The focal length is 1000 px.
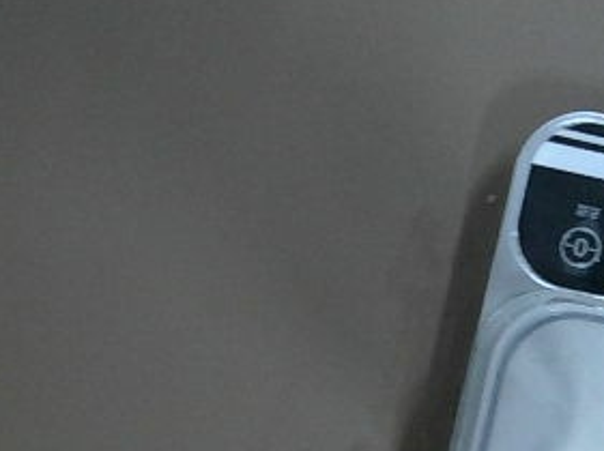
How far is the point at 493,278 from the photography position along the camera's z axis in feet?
0.875

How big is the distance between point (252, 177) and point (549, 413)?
4.20 inches

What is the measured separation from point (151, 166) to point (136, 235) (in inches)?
0.78

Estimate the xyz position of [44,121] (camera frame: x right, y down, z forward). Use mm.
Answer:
(-71, -29, 291)

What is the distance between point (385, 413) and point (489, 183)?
7.4 cm

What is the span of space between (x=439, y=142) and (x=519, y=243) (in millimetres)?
41

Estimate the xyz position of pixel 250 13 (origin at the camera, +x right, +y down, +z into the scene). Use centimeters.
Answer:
(-1.4, -6.0, 28.9)

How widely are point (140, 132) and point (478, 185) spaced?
0.097m

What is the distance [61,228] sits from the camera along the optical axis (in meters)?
0.292

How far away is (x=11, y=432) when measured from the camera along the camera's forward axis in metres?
0.294

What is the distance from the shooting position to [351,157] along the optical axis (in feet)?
0.950

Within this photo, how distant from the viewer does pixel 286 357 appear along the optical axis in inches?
11.49

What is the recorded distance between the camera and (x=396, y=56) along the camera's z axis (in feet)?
0.948

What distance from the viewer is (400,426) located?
0.958ft

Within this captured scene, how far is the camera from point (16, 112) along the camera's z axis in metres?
0.291

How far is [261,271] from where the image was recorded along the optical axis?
29.1 centimetres

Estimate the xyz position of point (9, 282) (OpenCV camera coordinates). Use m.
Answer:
(-0.081, 0.016, 0.292)

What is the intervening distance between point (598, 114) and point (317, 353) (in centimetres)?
10.5
